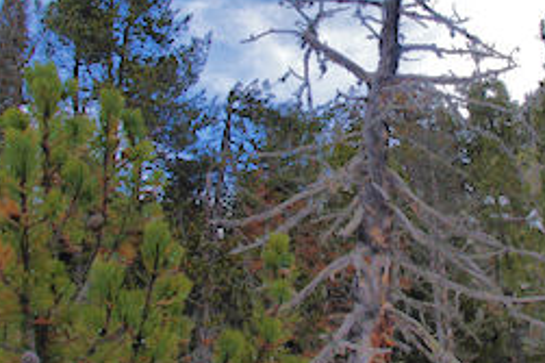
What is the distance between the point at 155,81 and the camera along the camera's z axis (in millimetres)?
15233

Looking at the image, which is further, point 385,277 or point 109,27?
point 109,27

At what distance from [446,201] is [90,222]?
48.5ft

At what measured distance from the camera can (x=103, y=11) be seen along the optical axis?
15626 millimetres

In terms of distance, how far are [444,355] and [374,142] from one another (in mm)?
2178

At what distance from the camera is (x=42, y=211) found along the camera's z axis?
2.40 m

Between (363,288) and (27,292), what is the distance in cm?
482

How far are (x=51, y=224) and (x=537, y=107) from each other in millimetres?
10206

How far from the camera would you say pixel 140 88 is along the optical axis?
1486 cm

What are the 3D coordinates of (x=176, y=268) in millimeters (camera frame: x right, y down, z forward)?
(-352, 324, 2682)

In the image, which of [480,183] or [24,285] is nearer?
[24,285]

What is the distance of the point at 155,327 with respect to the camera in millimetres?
2390

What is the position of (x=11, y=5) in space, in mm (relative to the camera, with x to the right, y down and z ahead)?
(-7456, -5189, 20155)

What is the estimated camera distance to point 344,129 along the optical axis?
749cm

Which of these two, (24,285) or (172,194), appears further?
(172,194)

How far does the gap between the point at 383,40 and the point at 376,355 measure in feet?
10.8

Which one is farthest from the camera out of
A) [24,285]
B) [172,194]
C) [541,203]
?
[172,194]

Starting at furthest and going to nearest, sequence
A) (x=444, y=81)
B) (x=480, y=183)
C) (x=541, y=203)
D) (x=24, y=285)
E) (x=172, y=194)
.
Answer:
(x=172, y=194), (x=480, y=183), (x=541, y=203), (x=444, y=81), (x=24, y=285)

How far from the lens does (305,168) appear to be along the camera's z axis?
13.3 meters

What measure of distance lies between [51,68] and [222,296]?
45.9ft

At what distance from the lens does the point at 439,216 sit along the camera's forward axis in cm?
626

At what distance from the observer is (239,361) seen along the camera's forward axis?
8.17 feet

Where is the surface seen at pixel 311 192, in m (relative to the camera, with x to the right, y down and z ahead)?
(0.40, 0.09, 6.50)
